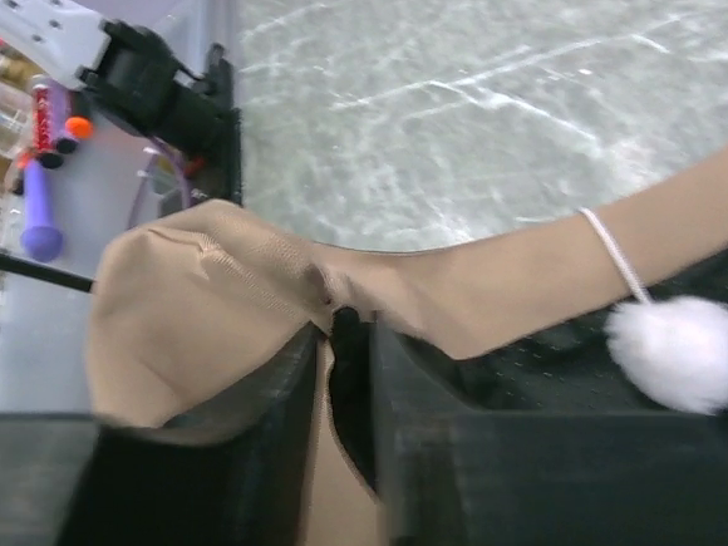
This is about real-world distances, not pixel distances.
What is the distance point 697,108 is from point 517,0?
17.0 cm

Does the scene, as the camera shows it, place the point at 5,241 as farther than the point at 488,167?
Yes

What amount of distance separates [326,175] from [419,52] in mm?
133

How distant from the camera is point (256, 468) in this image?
0.062 metres

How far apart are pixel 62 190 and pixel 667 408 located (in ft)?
2.679

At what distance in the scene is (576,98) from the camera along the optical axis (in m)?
0.331

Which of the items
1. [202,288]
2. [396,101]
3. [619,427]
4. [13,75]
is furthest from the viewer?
[13,75]

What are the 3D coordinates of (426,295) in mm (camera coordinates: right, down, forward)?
(30, 11, 240)

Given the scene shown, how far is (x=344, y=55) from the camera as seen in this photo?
1.573 ft

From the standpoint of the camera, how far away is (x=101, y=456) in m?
0.033

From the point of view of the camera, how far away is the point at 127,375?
184 mm

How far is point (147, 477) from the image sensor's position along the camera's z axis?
1.54 inches

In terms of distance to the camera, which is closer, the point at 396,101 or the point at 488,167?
the point at 488,167

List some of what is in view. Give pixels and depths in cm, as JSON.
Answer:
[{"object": "white pom-pom", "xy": [680, 353], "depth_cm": 17.0}]

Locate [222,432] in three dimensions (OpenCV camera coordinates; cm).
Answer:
(-2.0, 2.2, 6.8)

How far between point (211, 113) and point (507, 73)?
0.315 metres

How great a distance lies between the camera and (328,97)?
1.554ft

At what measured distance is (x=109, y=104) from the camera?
442 millimetres
